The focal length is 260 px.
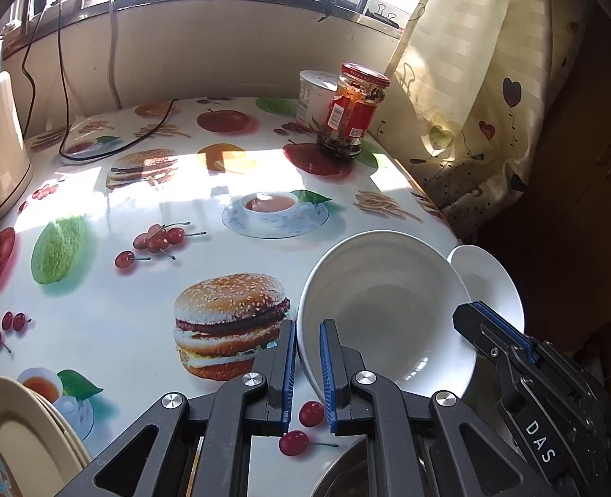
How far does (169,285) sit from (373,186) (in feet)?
0.905

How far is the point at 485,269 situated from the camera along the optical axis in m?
0.220

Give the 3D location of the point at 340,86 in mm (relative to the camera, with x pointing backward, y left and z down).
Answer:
(-279, -44, -203)

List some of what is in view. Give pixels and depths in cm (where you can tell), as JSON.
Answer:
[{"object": "black cable", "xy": [111, 155]}, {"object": "white tub", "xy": [313, 98], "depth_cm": 34.5}, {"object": "metal bowl", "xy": [345, 494]}]

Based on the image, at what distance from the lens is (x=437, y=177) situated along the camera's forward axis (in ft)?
1.569

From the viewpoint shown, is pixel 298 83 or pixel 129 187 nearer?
pixel 129 187

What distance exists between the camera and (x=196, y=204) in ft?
0.786

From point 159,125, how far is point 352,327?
37.6 cm

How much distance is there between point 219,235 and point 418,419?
0.687ft

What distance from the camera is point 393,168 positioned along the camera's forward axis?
1.256ft

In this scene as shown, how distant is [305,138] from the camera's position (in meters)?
0.372

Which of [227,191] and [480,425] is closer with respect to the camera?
[480,425]

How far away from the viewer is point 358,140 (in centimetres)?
33.1

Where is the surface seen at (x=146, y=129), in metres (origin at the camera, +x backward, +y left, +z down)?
(-0.303, 0.234, -0.179)

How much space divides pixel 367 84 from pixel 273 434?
0.332 metres

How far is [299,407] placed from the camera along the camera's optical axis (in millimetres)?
156

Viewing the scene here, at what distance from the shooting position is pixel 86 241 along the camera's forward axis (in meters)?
0.180

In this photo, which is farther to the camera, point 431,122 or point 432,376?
point 431,122
